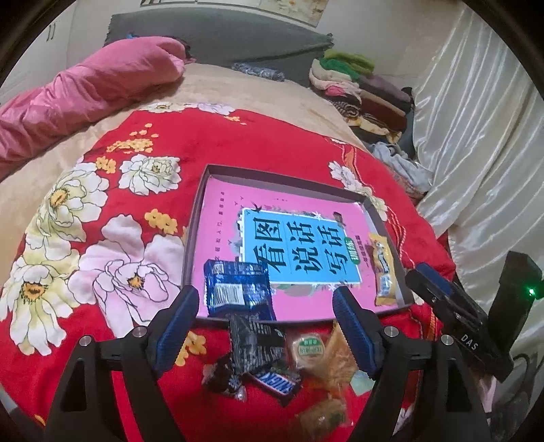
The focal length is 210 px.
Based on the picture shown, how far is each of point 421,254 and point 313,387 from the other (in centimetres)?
33.7

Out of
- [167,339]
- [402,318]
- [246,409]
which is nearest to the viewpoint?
[167,339]

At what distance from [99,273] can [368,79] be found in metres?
2.045

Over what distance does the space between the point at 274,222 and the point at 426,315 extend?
0.982ft

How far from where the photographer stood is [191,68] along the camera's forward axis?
41.49 inches

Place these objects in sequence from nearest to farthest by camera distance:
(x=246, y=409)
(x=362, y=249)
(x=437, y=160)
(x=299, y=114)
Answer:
(x=246, y=409) → (x=362, y=249) → (x=299, y=114) → (x=437, y=160)

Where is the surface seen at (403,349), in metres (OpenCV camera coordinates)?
(0.053, 0.046, 0.060)

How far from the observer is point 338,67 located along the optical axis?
124.5 centimetres

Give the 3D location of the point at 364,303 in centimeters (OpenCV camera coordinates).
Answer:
(13.1, 9.5, 25.2)

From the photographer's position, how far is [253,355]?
0.143 m

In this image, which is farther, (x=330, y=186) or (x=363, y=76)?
(x=363, y=76)

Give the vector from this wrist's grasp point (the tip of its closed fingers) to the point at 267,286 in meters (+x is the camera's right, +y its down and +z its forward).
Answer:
(0.000, 0.020, 0.082)

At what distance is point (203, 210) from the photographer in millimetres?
270

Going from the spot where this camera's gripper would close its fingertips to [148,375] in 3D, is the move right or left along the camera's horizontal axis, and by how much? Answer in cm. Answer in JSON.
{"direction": "left", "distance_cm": 4.0}

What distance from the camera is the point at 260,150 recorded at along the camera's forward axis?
1.399 feet

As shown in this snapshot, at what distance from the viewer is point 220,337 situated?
0.175m

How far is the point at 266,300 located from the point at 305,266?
0.286 ft

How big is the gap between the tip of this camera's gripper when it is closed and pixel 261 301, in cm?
7.3

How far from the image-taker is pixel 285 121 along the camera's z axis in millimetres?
598

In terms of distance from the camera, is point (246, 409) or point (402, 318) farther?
point (402, 318)

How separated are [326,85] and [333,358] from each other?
177.4 cm

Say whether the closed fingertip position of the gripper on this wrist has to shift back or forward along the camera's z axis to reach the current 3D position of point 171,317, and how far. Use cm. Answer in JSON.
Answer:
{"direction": "back", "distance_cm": 4.8}

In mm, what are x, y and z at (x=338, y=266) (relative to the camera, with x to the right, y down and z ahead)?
(100, 47, 282)

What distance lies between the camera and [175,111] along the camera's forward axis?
44.9cm

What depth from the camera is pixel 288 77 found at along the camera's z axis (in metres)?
1.529

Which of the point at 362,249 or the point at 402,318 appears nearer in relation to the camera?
the point at 402,318

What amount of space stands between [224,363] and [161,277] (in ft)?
0.371
